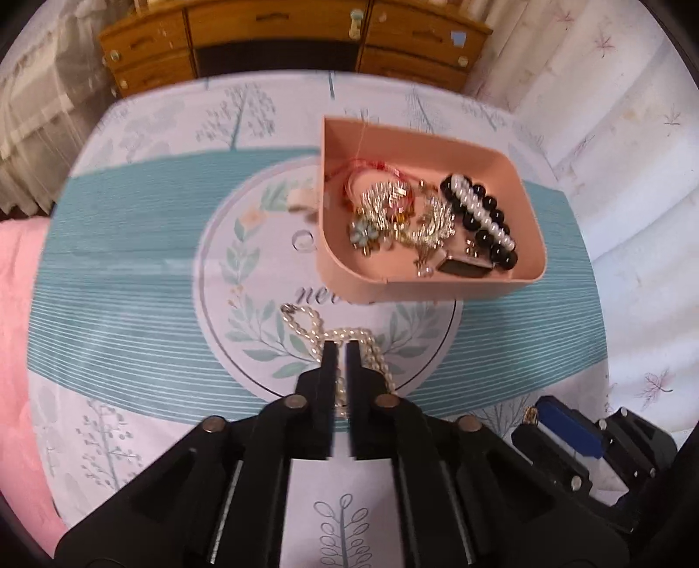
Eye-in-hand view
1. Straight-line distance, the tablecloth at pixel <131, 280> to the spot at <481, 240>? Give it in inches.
10.8
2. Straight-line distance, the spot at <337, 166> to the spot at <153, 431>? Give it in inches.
10.2
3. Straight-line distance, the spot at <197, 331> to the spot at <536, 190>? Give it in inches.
15.3
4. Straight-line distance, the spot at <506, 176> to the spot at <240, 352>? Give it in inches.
10.7
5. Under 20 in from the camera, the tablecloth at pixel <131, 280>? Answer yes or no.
Yes.
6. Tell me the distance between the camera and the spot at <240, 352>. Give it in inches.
6.5
